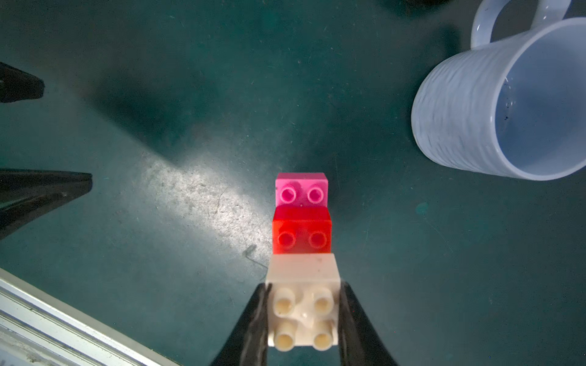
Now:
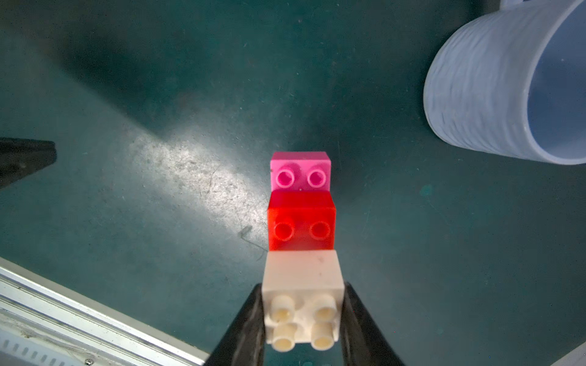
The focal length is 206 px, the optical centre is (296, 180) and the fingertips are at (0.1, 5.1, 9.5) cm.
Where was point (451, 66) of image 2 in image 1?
[432, 96]
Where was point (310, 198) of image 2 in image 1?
[310, 212]
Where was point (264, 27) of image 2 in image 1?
[268, 68]
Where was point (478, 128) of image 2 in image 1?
[459, 150]
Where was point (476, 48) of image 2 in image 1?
[451, 81]
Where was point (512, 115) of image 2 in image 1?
[484, 138]
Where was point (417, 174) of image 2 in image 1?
[411, 193]
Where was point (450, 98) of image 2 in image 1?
[433, 123]
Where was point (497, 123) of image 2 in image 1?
[473, 144]
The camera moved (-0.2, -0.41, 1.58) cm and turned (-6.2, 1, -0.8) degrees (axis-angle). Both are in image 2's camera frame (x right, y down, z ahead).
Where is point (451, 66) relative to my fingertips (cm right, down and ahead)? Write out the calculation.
Same point in image 1: (432, 96)
Lens distortion: small
With the camera's turn undone = (432, 96) rotated by (6.2, -1, 0.8) degrees = (435, 72)
Disparity in x = 435 − 451 = -16 px
Pixels from centre = 435 − 296 = 139 px
Depth = (focal length × move right − pixels from centre × move ahead) / disparity = (206 × (-0.2) − 139 × 1.58) / (-16) = (-41.2 − 219.62) / (-16) = -260.82 / (-16) = 16.3 cm
Right of the camera ≈ 12.3 cm
Down from the camera ≈ -8.4 cm
From the fingertips = (right, down, depth) − fingertips = (12.3, -8.4, 16.3) − (0.1, 5.1, 9.5) = (12.2, -13.5, 6.8) cm
Between the fingers? no
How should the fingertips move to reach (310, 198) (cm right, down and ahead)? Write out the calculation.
Same point in image 1: (310, 212)
Lens distortion: small
With the camera's turn undone = (310, 212) rotated by (6.2, -1, 0.8) degrees = (306, 190)
Disparity in y = 190 − 198 = -8 px, too small to triangulate
Depth ≈ 10.6 cm
Right of the camera = (x − centre x) × depth / focal length = (310 − 296) × 10.6 / 206 = 0.7 cm
Down from the camera = (y − centre y) × depth / focal length = (198 − 180) × 10.6 / 206 = 0.9 cm
From the fingertips = (right, down, depth) − fingertips = (0.7, 0.9, 10.6) − (0.1, 5.1, 9.5) = (0.6, -4.2, 1.1) cm
Between the fingers? no
